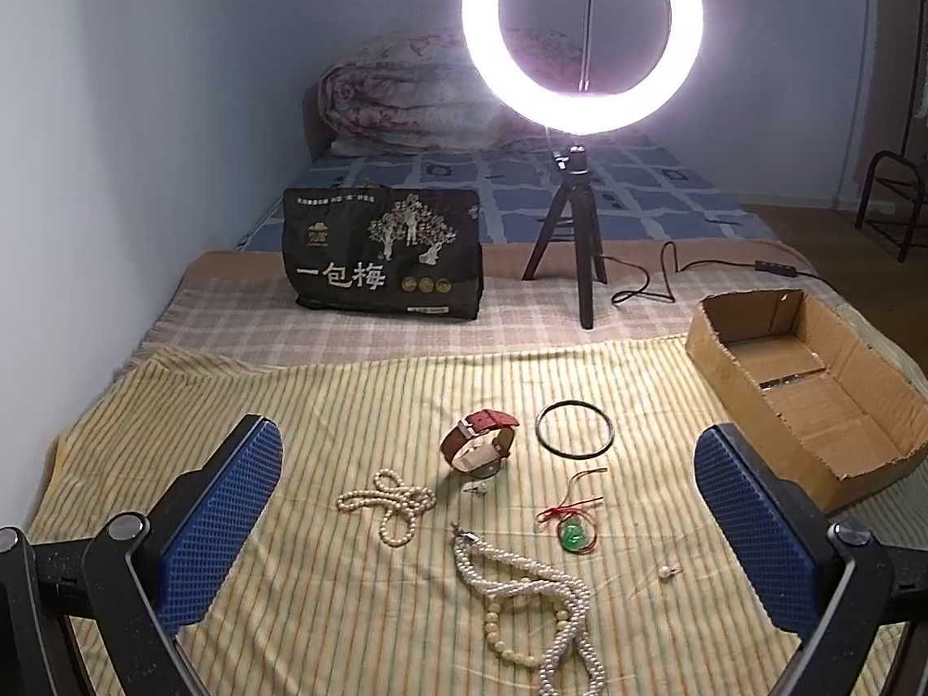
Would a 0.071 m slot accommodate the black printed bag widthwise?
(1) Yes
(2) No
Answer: (2) No
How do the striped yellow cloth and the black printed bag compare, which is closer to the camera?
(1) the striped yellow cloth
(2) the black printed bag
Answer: (1) the striped yellow cloth
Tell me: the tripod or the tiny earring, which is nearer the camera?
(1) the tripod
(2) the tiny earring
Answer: (2) the tiny earring
